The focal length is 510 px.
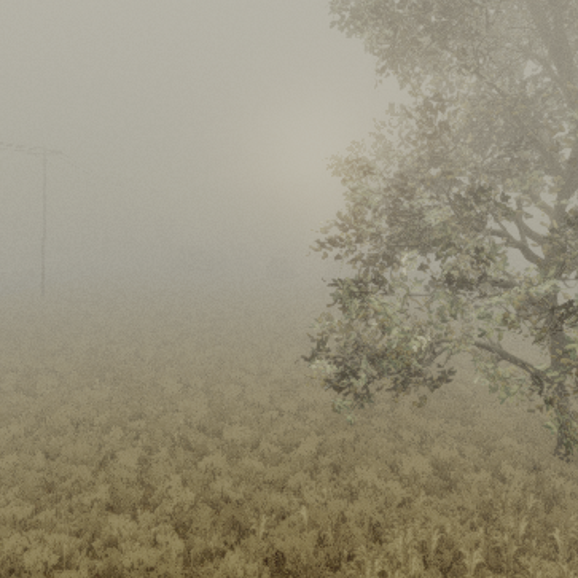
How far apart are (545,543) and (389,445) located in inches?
170

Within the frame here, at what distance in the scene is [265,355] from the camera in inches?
857

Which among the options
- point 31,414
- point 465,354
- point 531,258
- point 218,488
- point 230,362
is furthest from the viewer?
point 465,354

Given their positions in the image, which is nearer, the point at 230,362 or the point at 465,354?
the point at 230,362

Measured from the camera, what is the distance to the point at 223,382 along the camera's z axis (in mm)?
17203

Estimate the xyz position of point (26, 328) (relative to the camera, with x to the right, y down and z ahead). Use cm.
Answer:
(-1400, 209, 2607)

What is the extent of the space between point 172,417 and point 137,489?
179 inches

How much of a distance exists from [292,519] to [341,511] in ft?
3.60

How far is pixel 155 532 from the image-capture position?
938 centimetres

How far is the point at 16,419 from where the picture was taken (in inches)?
557

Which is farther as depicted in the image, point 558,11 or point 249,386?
point 249,386

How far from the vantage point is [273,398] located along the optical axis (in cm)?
1642

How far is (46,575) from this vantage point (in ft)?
27.8

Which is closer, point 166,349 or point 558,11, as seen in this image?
point 558,11

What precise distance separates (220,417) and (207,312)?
18.8m

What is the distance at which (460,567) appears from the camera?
8.82 metres

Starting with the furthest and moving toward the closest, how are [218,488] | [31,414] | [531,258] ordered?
1. [31,414]
2. [531,258]
3. [218,488]

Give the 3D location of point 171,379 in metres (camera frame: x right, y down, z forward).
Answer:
(-4.02, 2.97, 17.13)

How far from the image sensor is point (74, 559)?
8365mm

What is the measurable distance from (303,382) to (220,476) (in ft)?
24.5

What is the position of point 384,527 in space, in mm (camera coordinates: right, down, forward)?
(1626, 4213, 9926)

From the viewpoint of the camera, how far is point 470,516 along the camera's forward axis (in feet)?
33.6
